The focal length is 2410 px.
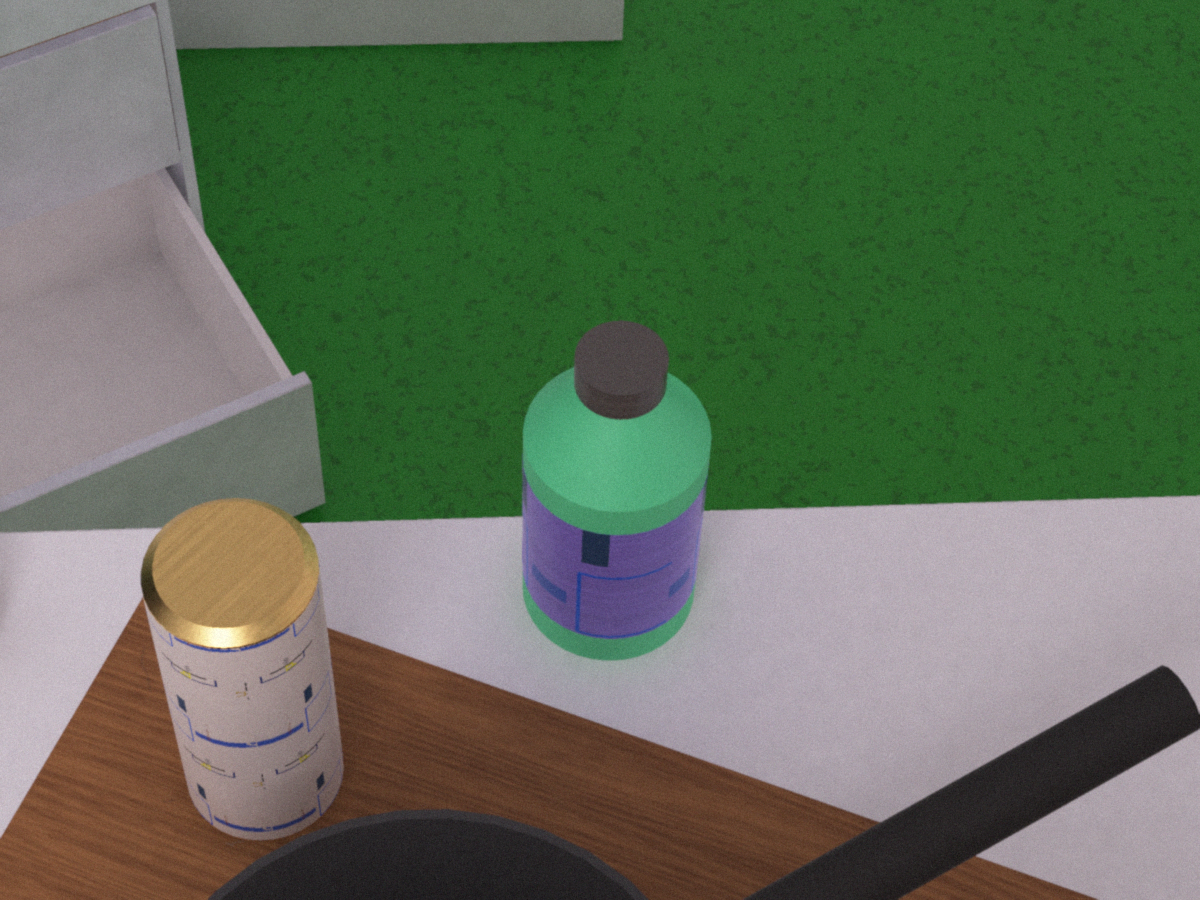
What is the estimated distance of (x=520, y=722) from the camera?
0.840m

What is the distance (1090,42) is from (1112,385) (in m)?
0.389

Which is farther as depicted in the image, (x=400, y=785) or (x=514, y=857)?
(x=400, y=785)

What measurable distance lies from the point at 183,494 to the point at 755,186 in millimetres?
595

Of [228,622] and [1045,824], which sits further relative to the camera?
[1045,824]

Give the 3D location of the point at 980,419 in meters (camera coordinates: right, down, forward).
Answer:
(0.303, -0.024, 1.915)

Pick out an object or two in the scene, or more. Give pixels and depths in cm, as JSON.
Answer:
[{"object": "can", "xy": [246, 665], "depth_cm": 71.3}]

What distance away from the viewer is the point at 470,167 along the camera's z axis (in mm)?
2056

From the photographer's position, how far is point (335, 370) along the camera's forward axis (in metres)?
1.925

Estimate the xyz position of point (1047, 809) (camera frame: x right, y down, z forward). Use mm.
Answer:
(131, 106, 706)

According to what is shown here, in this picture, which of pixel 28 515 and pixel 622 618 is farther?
pixel 28 515

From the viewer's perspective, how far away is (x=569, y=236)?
201.4 centimetres

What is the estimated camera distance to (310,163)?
2054 mm

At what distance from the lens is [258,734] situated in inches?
29.43

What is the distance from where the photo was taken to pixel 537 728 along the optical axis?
839 millimetres

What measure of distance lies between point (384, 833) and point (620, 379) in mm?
159

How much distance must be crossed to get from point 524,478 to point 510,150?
1.290m

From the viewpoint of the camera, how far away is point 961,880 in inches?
31.87
